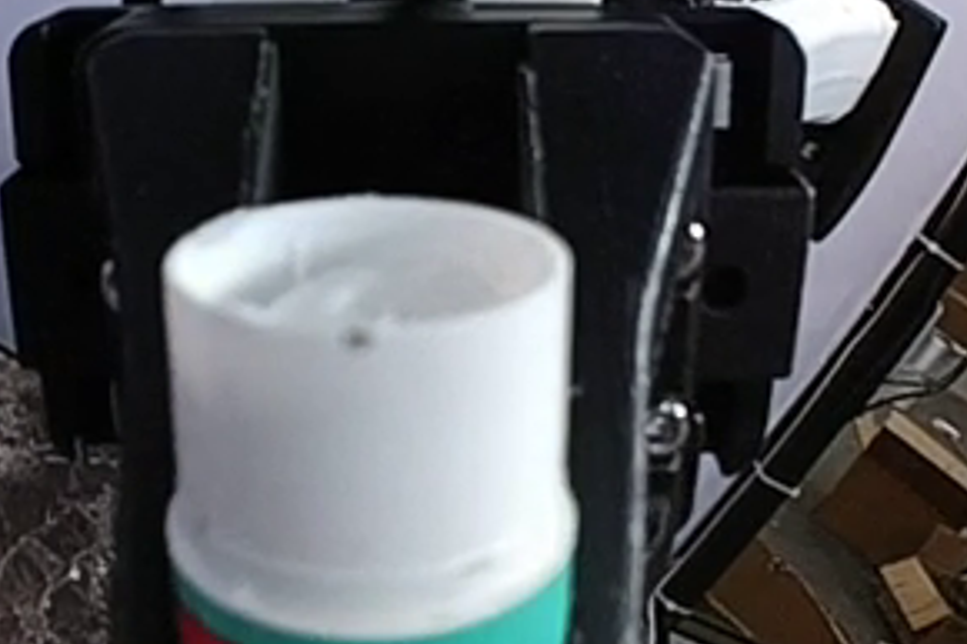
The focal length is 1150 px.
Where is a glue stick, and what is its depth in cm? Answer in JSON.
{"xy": [371, 512], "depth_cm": 5.4}
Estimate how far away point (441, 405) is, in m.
0.053
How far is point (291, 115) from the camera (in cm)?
12.9
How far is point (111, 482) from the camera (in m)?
0.645
